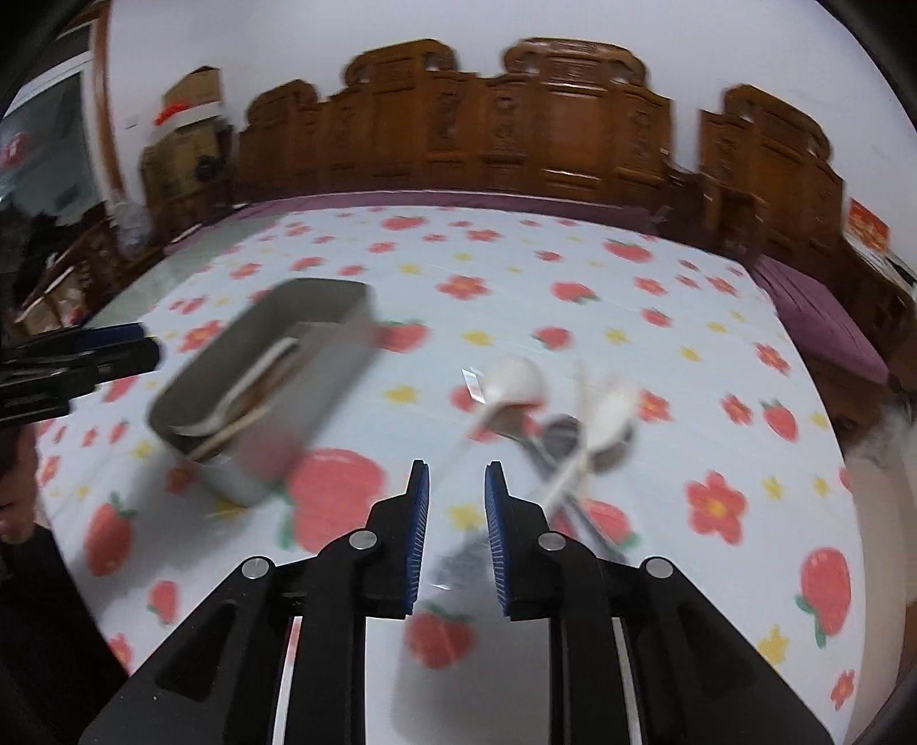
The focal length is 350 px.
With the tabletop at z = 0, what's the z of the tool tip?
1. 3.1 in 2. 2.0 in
1
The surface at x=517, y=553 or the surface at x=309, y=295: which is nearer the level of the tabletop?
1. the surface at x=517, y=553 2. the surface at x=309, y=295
2
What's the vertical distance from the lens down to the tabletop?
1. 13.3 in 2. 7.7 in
2
